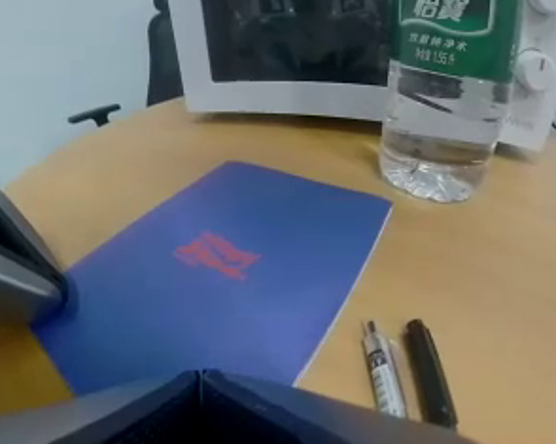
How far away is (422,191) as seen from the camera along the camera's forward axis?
8.48 inches

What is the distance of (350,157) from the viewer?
0.275 m

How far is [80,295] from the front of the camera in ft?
0.439

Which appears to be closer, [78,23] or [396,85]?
[396,85]

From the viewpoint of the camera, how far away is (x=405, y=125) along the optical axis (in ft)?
0.665

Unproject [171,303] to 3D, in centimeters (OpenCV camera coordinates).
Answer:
(-5.3, 4.2, 13.5)

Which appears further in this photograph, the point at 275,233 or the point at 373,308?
the point at 275,233

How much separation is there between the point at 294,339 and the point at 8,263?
13.7cm

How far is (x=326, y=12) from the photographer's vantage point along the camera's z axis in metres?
0.257

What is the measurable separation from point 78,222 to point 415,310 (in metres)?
0.239

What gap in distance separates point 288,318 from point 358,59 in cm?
26.8

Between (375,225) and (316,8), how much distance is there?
0.226m

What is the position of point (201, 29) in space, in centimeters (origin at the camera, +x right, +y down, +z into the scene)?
(-7.9, -22.7, 29.0)

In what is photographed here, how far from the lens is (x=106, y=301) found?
13.3 centimetres

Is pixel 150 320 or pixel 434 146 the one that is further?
pixel 434 146

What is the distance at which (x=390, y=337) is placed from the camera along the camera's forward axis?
0.127 metres

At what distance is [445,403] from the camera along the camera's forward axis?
3.67 inches

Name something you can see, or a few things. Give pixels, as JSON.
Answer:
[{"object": "water bottle", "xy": [449, 8]}]
